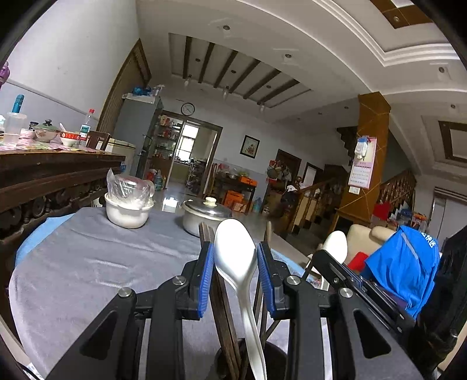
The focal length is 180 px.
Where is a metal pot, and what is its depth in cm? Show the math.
Pixel: (208, 211)
Edge pixels: (182, 219), (231, 213)
Span in the image = sqrt((231 - 182)^2 + (219 - 213)^2) = 49 px
Real span ≈ 18.9 cm
Depth = focal length * real span / span in the image = 180 * 18.9 / 49 = 69.4 cm
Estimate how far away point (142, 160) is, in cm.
291.0
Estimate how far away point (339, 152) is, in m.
5.072
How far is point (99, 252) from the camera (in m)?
0.323
